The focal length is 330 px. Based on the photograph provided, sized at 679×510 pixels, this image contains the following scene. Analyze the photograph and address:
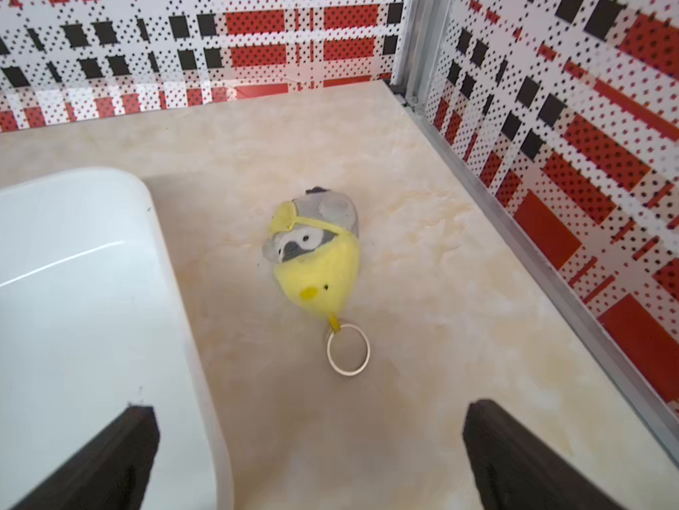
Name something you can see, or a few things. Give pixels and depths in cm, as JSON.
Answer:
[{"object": "yellow plush keychain", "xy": [318, 265], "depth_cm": 20.3}, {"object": "storage box", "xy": [192, 362], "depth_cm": 14.6}, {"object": "side wall", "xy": [653, 255], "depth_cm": 26.5}]

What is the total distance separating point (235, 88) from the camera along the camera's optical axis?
16.46 inches

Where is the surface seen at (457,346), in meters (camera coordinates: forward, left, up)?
(0.237, -0.078, -0.056)

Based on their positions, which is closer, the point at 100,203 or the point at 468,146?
the point at 100,203

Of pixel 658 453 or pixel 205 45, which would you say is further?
pixel 205 45

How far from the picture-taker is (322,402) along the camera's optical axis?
0.668 ft

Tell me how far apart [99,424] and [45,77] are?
15.30 inches

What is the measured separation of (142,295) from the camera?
23.1 centimetres

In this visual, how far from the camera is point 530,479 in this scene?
8.0 cm

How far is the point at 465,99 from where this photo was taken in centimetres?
40.6

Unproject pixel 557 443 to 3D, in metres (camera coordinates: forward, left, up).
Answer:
(0.209, -0.122, -0.099)

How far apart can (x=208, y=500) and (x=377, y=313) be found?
142 mm

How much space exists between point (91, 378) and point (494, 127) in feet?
1.374

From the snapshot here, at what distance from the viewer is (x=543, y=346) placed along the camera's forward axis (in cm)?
24.4

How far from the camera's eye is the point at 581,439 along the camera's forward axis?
0.211m

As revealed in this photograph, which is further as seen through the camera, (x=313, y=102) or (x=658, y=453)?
(x=313, y=102)

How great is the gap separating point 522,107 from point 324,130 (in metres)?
0.197

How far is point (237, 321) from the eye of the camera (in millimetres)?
227
